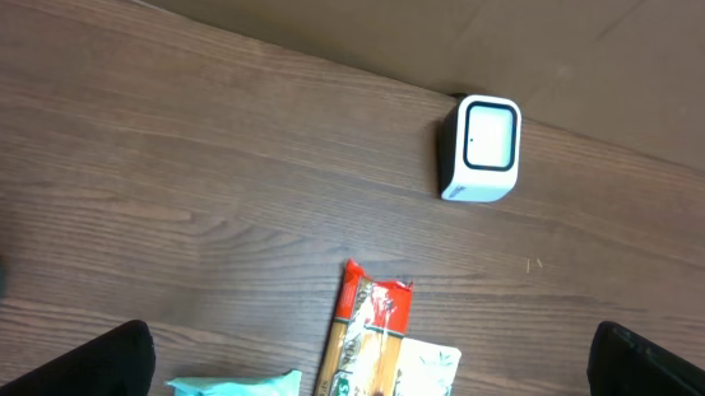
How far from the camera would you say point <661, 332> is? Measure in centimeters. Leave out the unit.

58.0

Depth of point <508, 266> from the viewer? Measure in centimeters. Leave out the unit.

55.5

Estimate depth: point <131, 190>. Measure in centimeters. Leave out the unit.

47.6

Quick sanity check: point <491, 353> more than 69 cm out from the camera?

No.

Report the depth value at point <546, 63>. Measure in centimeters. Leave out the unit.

52.3

